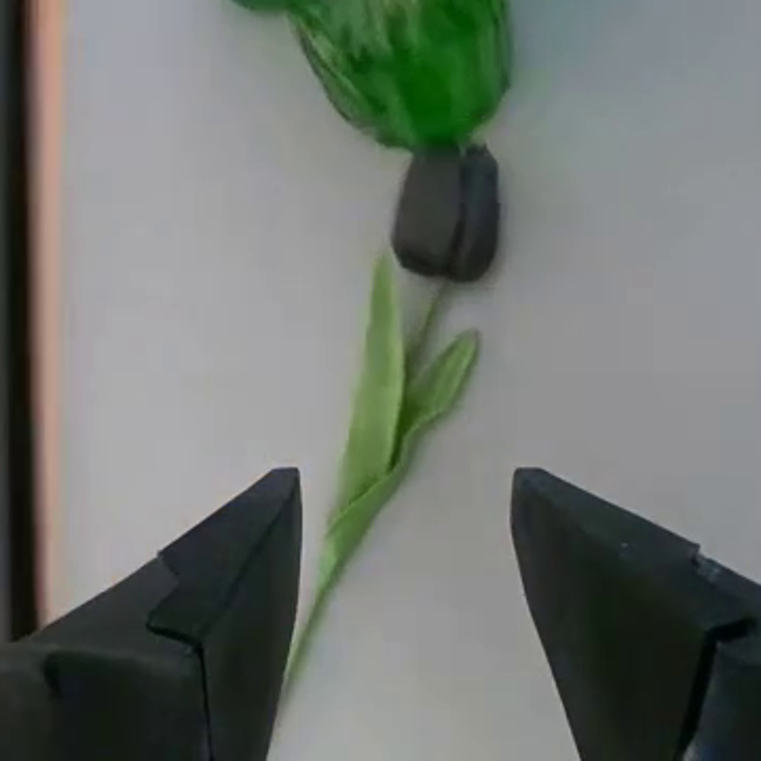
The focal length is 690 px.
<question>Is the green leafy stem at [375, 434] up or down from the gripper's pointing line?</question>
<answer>Go down.</answer>
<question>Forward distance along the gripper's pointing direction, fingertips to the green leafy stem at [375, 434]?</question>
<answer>12.4 cm more.</answer>
